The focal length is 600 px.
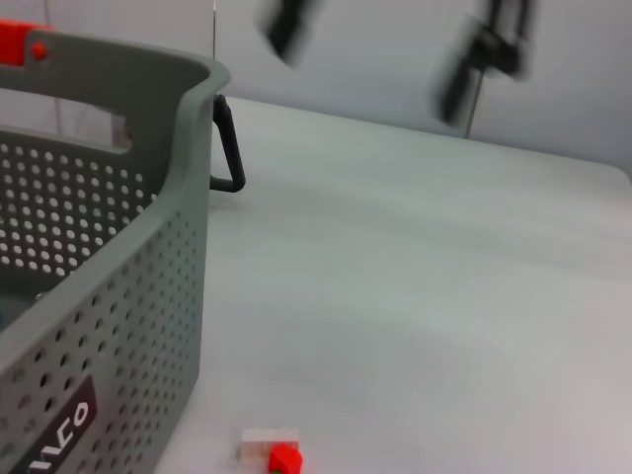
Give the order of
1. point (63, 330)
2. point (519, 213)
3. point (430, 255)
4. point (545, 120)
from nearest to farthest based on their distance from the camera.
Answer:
point (63, 330)
point (430, 255)
point (519, 213)
point (545, 120)

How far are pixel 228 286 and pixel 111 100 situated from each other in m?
0.183

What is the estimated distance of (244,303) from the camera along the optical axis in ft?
1.495

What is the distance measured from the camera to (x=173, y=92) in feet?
1.053

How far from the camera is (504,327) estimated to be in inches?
18.28

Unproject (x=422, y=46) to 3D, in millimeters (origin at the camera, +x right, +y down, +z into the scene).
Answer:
(152, -263, 819)

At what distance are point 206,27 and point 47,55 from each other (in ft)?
1.881

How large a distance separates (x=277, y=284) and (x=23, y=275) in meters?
0.183

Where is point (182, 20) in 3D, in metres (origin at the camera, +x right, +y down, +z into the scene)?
(-0.184, -0.319, 0.876)

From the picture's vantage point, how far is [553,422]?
382 mm

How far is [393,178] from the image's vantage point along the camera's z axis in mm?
696

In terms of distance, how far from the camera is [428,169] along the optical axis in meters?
0.732

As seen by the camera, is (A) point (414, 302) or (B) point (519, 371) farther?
(A) point (414, 302)

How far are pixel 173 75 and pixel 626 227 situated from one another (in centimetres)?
52.6

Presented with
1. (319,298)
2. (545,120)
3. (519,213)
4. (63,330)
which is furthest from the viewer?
(545,120)

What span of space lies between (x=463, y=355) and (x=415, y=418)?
7.9cm

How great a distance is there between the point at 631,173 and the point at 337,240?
1.647 ft

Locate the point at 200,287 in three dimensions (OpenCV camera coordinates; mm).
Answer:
(-59, 26, 330)

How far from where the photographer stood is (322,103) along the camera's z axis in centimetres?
89.1

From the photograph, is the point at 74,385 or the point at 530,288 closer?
the point at 74,385

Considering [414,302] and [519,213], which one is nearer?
[414,302]

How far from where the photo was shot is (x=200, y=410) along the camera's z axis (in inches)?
14.13

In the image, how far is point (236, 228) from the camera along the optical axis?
55.5cm
